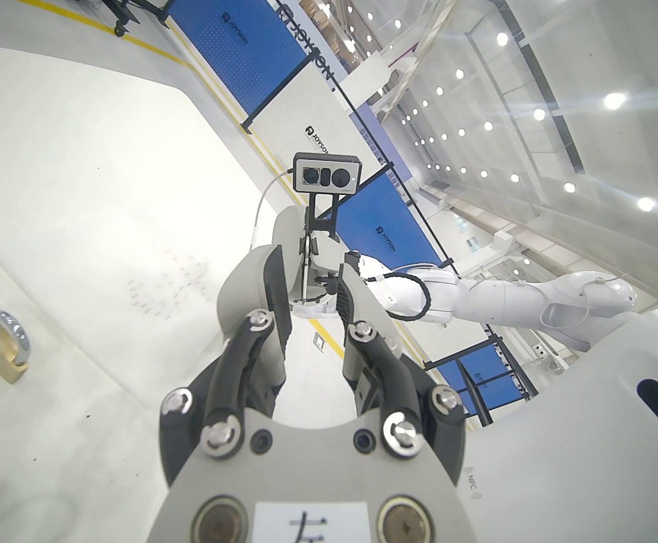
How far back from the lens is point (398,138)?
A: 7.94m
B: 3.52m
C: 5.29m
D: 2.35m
A

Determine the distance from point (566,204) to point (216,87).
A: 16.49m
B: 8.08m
B

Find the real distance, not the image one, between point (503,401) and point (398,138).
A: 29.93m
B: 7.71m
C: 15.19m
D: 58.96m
B

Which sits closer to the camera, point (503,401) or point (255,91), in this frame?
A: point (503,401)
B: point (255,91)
B

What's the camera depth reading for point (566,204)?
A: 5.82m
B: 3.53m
A

